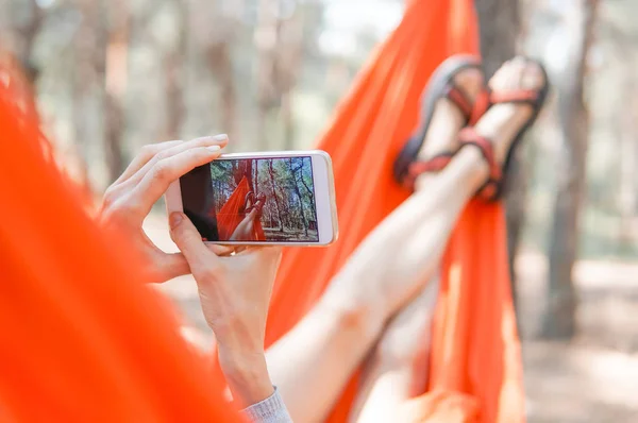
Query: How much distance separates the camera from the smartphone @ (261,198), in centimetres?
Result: about 86.2 cm
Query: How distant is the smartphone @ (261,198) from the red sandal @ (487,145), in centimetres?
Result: about 65.6 cm
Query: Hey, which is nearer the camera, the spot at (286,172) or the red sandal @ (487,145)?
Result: the spot at (286,172)
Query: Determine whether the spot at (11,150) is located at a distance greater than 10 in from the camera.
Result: yes
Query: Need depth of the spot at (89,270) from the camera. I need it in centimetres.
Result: about 62.2 cm
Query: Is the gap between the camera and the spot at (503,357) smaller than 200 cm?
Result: yes
